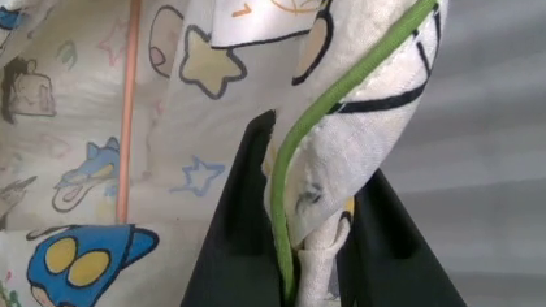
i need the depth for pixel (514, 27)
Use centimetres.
106.1 centimetres
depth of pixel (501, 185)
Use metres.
1.048 metres
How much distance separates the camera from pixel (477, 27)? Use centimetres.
112.0 centimetres
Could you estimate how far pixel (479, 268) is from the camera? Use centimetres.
106.1 centimetres
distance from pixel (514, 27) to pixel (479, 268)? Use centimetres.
60.6 centimetres
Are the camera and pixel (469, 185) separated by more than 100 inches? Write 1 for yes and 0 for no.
0
